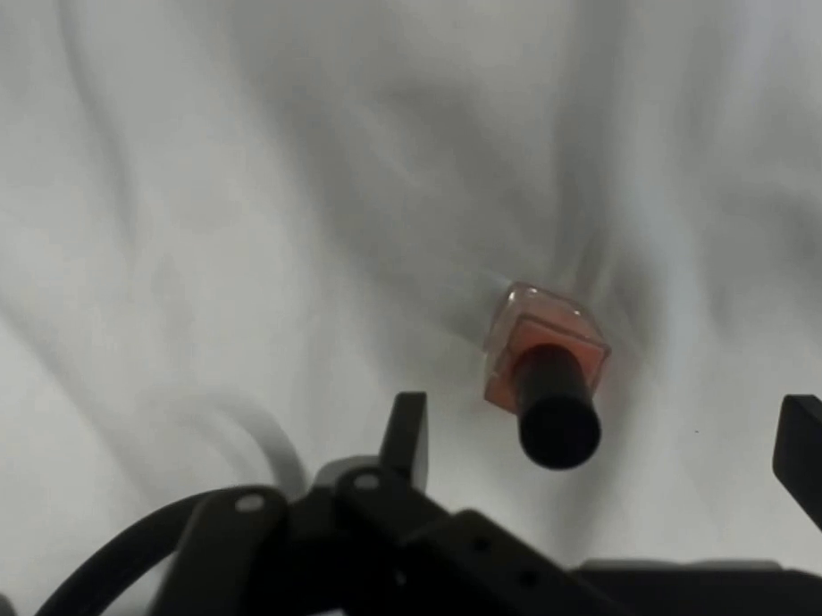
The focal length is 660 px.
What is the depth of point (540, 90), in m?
0.192
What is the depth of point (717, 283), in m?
0.207
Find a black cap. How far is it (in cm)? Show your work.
Position in the image: (559, 425)
Opposite edges: (518, 418), (591, 396)
Apparent size = sqrt((591 - 518)^2 + (418 - 396)^2) = 76 px
True size ≈ 1.6 cm
Depth = focal length * true size / apparent size = 660 * 1.6 / 76 = 13.9 cm
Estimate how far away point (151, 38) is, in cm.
19.0
